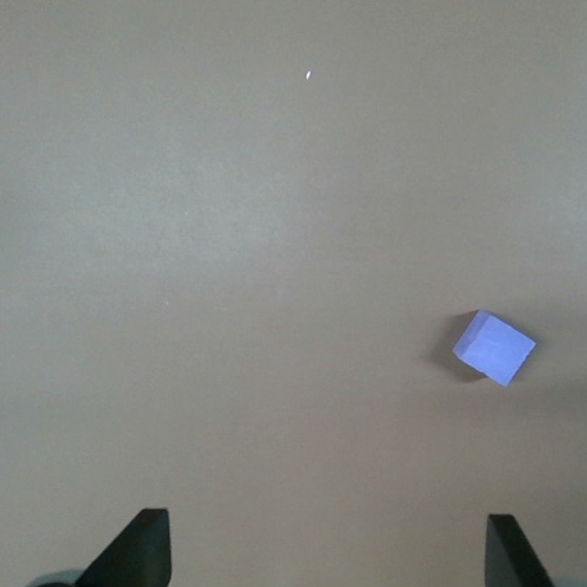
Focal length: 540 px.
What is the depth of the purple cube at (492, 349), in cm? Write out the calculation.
Real size ≈ 5.8 cm
Opposite edges: (479, 370), (508, 324)
Size in pixels = √((508 − 479)² + (370 − 324)²) = 54 px
Depth = focal length × real size ÷ size in pixels = 540 × 5.8 ÷ 54 = 58.0 cm
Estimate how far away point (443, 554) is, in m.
0.682
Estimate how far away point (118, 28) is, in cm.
58.9
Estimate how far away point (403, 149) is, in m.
0.608
